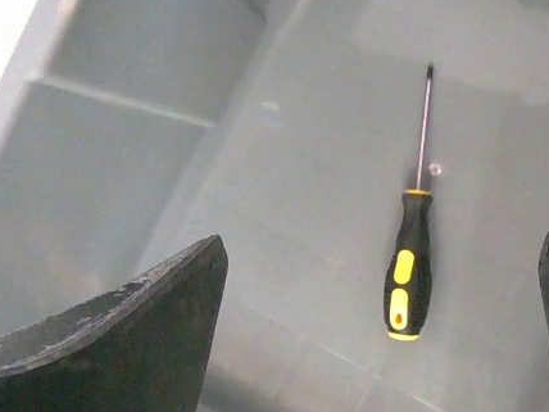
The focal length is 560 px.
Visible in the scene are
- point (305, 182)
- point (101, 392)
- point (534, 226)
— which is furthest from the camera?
point (305, 182)

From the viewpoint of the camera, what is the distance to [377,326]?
0.331 meters

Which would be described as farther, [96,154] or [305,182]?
[305,182]

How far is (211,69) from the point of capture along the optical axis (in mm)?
302

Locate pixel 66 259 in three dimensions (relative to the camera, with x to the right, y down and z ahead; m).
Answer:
(-0.093, 0.024, 0.279)

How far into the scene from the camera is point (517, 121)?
0.304 meters

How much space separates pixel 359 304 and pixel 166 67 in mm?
173

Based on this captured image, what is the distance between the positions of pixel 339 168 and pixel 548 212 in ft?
0.417

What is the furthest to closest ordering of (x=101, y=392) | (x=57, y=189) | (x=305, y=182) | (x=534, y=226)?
(x=305, y=182) → (x=534, y=226) → (x=57, y=189) → (x=101, y=392)

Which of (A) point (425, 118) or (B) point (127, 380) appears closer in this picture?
(B) point (127, 380)

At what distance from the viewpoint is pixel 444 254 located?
319 millimetres

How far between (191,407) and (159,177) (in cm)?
20.2

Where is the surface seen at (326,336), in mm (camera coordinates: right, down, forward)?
(33, 79, 340)

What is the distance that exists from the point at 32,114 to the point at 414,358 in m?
0.237

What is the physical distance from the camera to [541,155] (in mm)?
301

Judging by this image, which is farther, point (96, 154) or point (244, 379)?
point (244, 379)

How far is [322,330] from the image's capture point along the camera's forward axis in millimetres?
340

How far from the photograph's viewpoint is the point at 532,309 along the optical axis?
0.305 metres

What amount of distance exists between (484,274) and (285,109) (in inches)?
6.13

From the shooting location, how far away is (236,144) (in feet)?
1.154

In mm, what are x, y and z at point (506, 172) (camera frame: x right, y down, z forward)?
(136, -19, 307)

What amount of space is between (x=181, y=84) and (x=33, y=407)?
0.735 feet

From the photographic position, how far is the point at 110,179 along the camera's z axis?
27.4 centimetres
